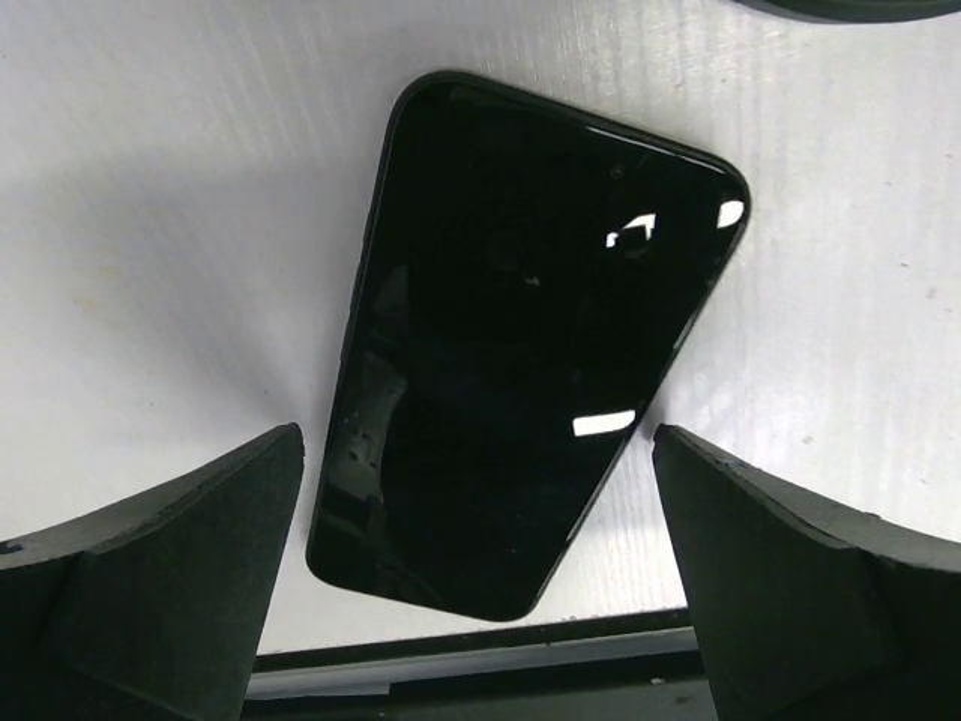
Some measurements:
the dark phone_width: 2.8 inches.
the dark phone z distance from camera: 4.6 inches.
